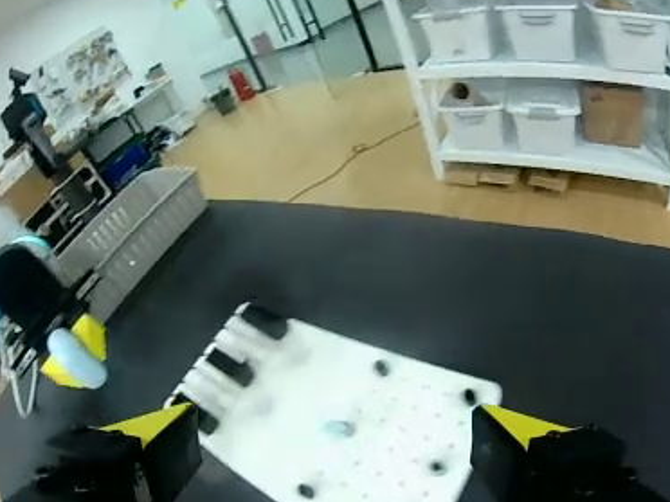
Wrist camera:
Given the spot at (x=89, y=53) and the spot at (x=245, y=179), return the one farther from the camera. the spot at (x=89, y=53)
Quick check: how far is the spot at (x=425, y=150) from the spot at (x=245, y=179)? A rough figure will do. ~1.3 m
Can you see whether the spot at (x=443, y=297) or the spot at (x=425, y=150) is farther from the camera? the spot at (x=425, y=150)
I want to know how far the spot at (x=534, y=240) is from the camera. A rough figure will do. ~0.4 m
